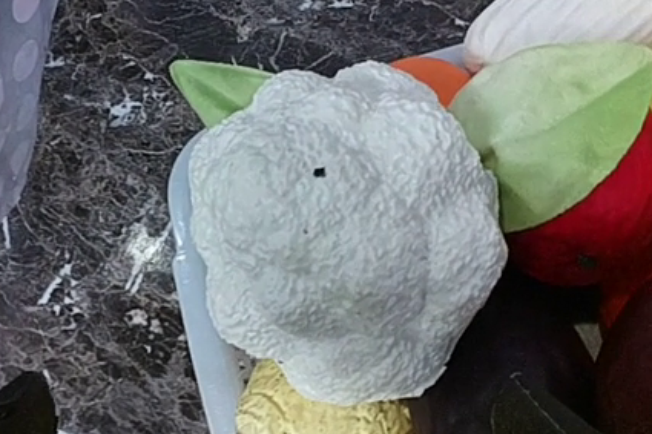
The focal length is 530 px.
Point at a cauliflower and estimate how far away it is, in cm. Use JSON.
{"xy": [345, 232], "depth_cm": 13.4}
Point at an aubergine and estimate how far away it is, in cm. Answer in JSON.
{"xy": [523, 339], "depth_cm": 15.3}
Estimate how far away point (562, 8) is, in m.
0.19
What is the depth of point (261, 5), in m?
0.42
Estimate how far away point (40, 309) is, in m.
0.34
